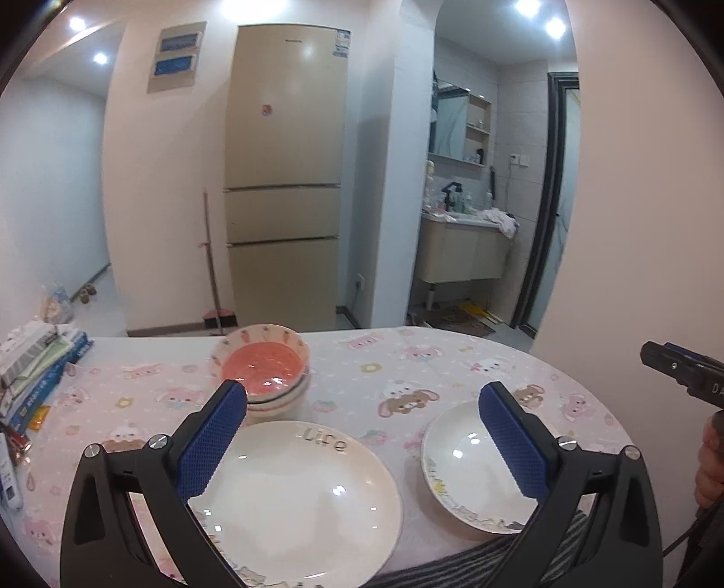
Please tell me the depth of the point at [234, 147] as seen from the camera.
94.6 cm

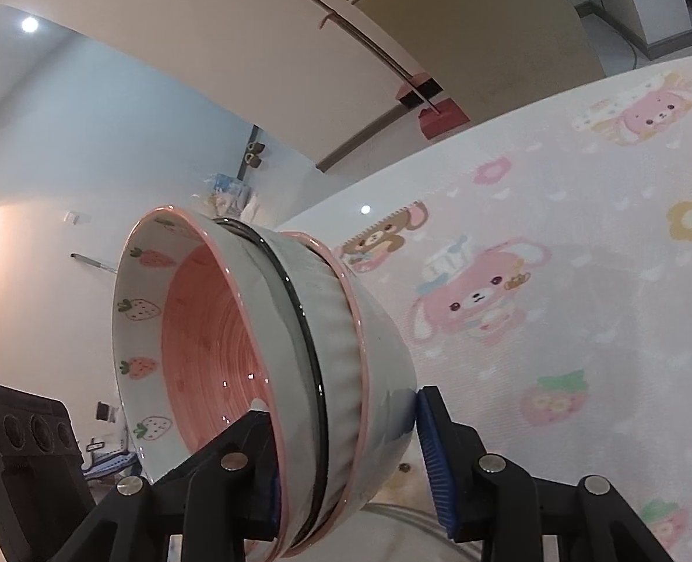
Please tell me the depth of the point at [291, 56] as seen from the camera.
133.0 cm

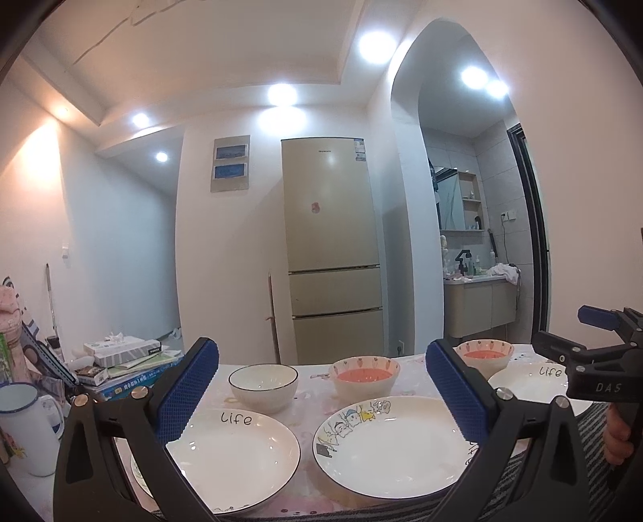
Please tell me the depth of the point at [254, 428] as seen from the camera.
28.0 cm

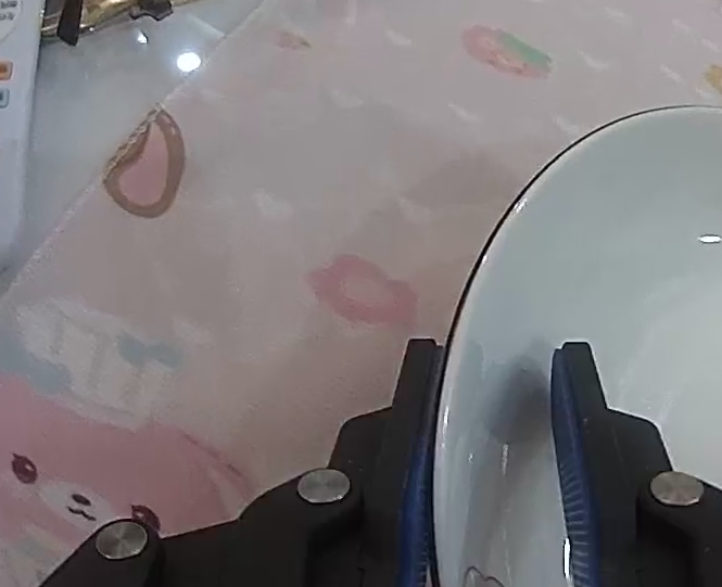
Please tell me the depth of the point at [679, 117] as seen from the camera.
14.5 cm

